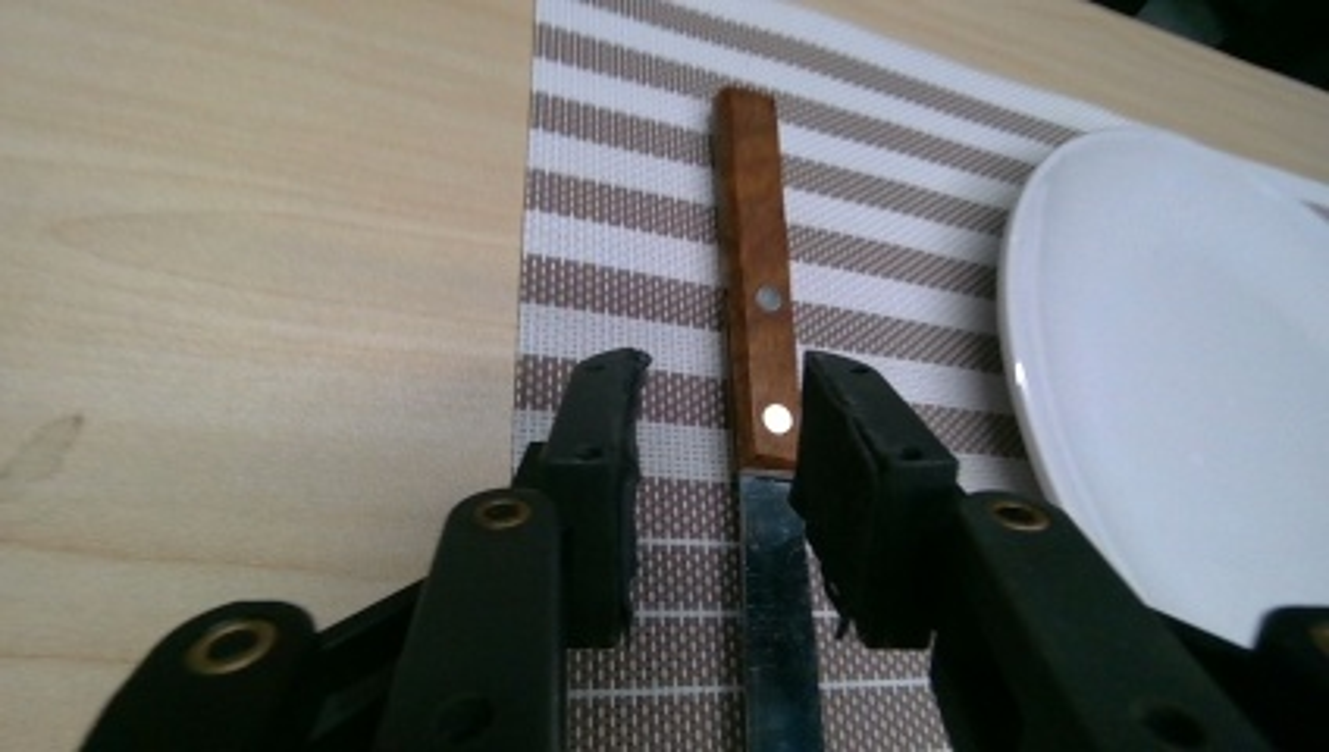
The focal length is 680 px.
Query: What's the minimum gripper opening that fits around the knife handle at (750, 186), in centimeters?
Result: 1.2 centimeters
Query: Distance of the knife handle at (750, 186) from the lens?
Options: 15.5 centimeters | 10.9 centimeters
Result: 15.5 centimeters
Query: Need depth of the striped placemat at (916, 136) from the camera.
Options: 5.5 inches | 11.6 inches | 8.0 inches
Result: 8.0 inches
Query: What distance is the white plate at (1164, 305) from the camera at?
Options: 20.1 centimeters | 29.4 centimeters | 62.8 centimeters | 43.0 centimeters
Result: 20.1 centimeters
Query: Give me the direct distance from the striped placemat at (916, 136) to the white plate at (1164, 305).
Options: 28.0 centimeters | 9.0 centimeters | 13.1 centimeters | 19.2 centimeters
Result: 9.0 centimeters
